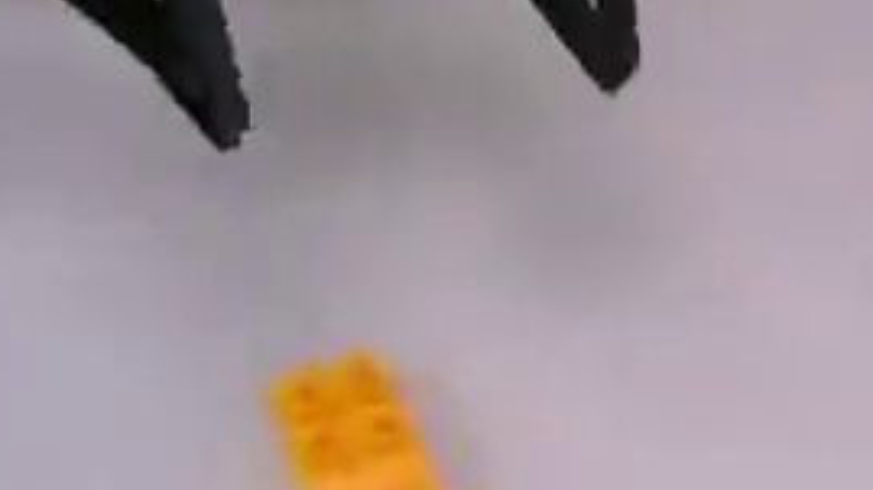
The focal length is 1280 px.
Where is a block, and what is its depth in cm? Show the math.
Pixel: (368, 481)
Opposite edges: (297, 485), (420, 442)
Apparent size = √((420 - 297)² + (485 - 442)²) = 130 px
Real size ≈ 3.2 cm
Distance from the camera = focal length × real size / apparent size = 1280 × 3.2 / 130 = 31.5 cm
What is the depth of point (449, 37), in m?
0.47
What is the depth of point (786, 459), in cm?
35.6
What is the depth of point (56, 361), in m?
0.35
